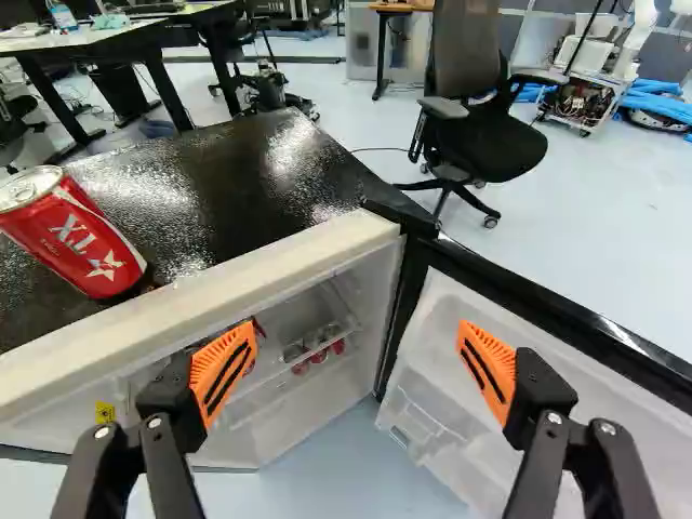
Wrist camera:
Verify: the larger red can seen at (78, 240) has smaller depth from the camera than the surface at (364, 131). Yes.
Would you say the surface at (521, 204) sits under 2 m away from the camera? Yes.
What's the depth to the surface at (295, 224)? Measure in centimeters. 29.5 cm.
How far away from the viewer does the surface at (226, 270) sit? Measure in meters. 0.250 m.
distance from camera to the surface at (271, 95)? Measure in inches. 79.1 in.
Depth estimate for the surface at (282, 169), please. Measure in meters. 0.367 m.
